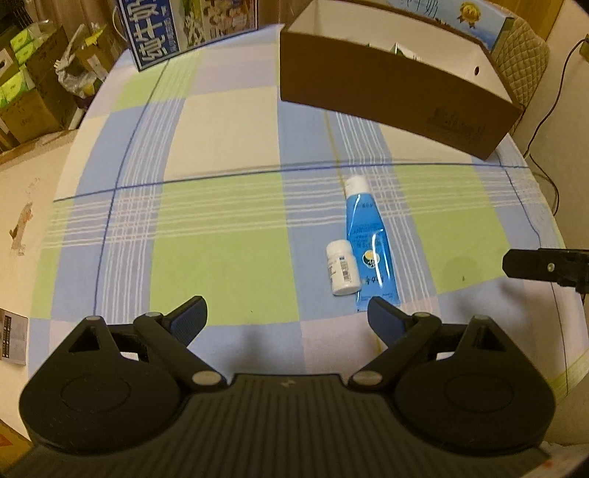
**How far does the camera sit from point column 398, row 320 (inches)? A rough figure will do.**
4 inches

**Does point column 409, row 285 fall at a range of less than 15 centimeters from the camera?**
no

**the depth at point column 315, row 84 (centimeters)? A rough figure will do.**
34 centimeters

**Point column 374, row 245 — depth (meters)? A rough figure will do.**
0.27 meters

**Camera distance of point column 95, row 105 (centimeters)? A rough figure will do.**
39 centimeters

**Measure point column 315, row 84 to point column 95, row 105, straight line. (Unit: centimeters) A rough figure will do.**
41 centimeters

